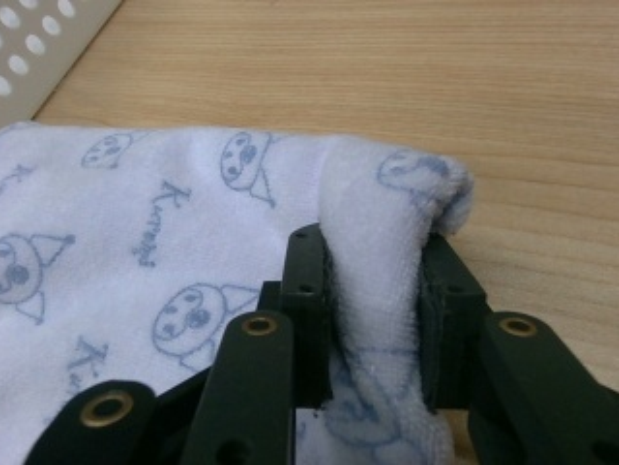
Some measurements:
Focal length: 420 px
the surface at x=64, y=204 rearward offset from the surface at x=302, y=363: 46 mm
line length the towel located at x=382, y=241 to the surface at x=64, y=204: 92 mm
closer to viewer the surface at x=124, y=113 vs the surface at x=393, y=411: The surface at x=393, y=411
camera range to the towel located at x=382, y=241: 83 mm
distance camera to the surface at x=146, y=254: 106 mm
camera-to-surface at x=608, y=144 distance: 120 mm
